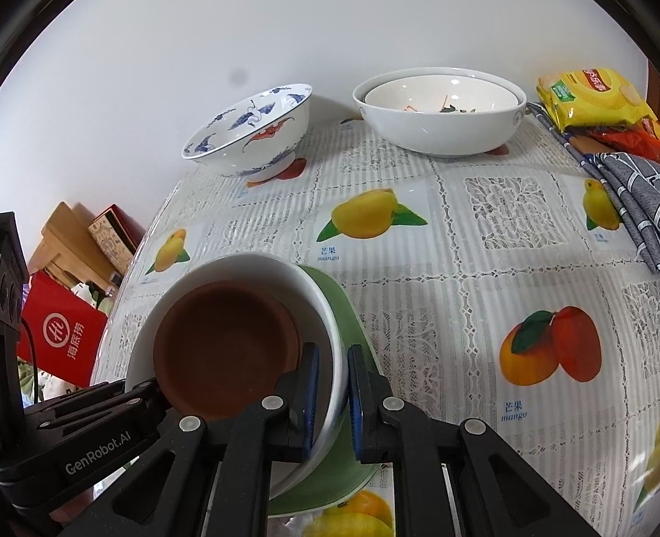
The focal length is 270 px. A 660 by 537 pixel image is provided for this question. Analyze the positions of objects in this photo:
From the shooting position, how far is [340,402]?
0.263ft

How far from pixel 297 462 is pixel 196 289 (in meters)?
0.098

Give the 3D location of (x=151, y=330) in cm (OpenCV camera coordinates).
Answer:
(-10.2, 3.4, 12.5)

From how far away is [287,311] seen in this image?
122 mm

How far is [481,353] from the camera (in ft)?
0.438

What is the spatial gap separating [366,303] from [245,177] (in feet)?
0.798

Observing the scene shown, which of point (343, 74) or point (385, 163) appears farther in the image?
point (343, 74)

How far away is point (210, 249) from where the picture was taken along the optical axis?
0.871ft

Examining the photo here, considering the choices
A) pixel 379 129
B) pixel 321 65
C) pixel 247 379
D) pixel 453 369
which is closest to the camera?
pixel 247 379

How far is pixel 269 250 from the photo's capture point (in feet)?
0.762

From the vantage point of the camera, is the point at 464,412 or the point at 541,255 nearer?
the point at 464,412

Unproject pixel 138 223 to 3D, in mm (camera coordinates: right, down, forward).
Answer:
(-511, -128, 575)

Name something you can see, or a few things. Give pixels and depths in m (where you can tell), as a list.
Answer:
- brown dishes (224, 349): 0.121 m
- blue-crane patterned bowl (249, 131)
- red bag (63, 335)
- grey checked cloth (636, 197)
- green plate (349, 318)

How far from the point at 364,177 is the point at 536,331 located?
0.206 m

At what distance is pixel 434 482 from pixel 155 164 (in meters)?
0.610

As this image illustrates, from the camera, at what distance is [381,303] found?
17.3 cm

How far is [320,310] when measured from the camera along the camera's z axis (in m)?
0.105

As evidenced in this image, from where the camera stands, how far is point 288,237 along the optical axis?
9.18 inches
